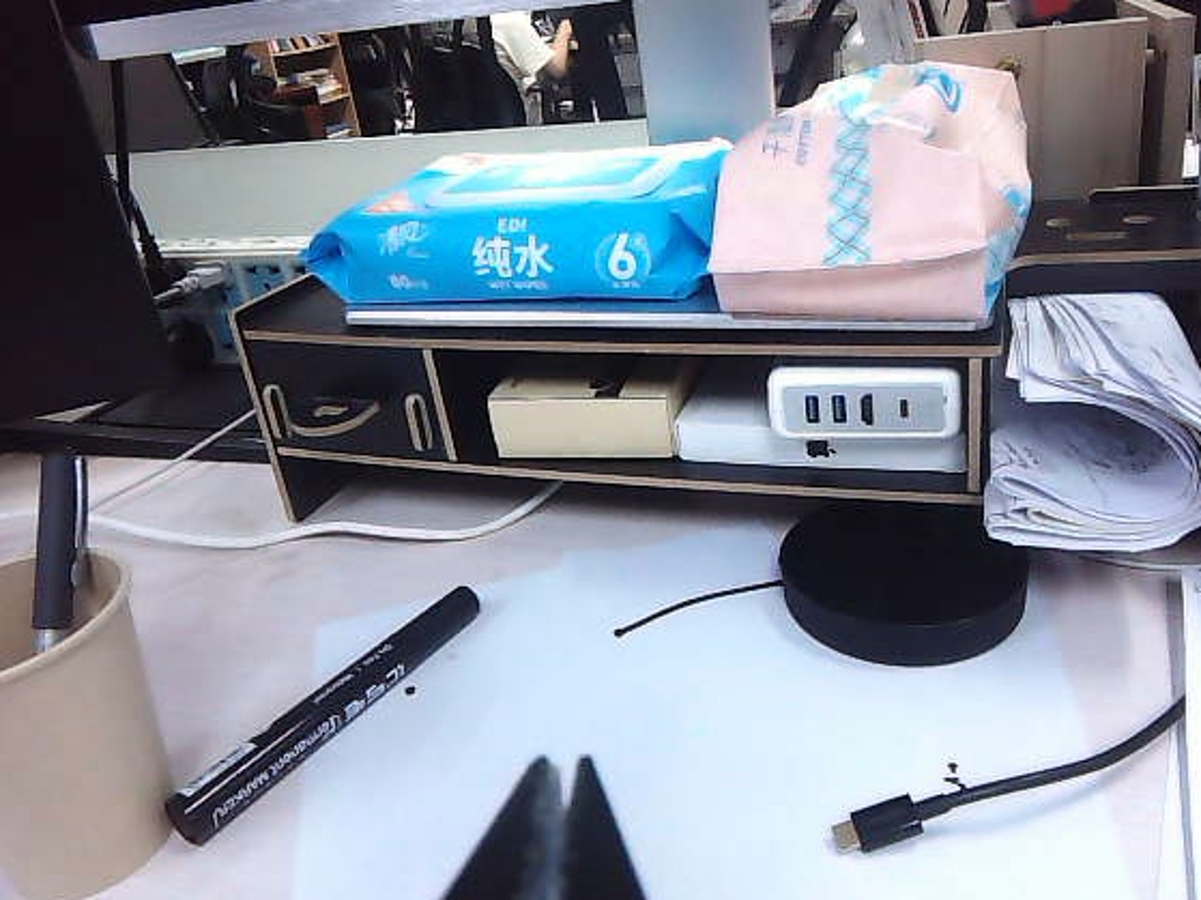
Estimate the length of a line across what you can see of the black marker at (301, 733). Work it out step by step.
Actual size ≈ 13.7 cm
Endpoints: (177, 827), (478, 601)
Size in the image = √((478 - 177)² + (827 - 601)²) = 376 px
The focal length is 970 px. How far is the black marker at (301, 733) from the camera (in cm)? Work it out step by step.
Depth = focal length · actual size / size in the image = 970 · 13.7 / 376 = 35.3 cm
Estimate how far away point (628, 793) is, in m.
0.326
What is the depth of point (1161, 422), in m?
0.331
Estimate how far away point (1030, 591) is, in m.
0.403
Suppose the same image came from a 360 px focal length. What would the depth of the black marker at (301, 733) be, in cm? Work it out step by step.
Depth = focal length · actual size / size in the image = 360 · 13.7 / 376 = 13.1 cm
